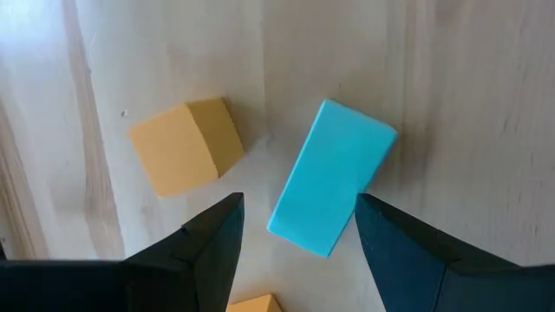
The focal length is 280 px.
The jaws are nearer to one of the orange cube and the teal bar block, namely the teal bar block.
